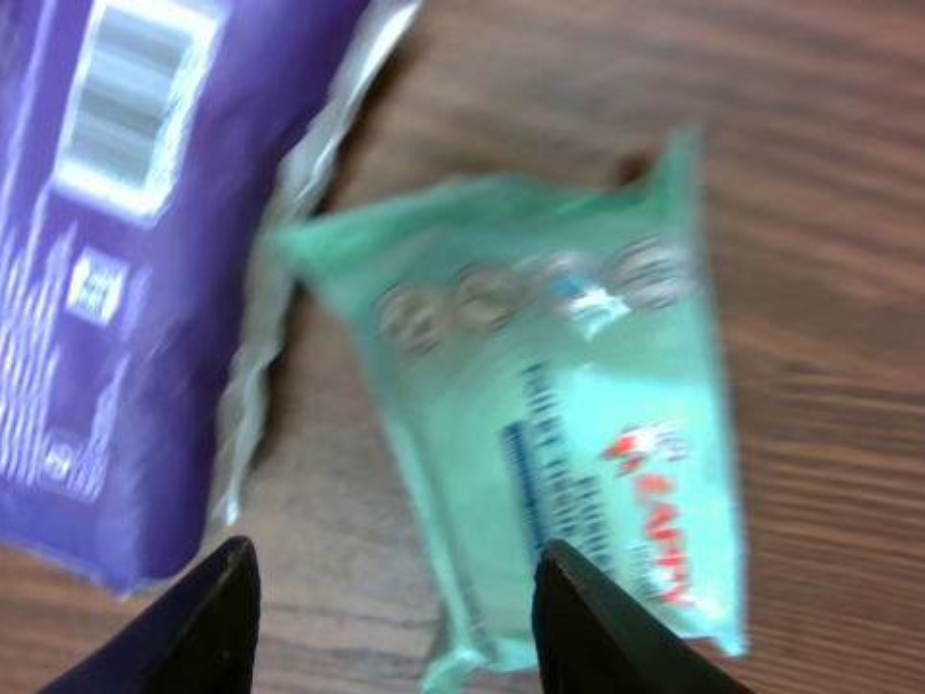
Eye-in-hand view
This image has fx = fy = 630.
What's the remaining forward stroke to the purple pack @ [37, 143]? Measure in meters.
0.029
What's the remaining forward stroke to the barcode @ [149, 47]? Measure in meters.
0.030
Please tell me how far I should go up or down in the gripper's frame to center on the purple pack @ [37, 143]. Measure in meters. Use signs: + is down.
-0.059
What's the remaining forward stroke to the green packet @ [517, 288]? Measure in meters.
0.040
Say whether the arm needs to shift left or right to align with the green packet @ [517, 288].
right
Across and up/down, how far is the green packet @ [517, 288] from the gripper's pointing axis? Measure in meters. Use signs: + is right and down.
(0.023, -0.032)
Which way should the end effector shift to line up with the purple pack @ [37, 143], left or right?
left
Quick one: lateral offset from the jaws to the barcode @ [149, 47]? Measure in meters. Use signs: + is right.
-0.036
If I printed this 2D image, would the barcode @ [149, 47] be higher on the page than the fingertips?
yes
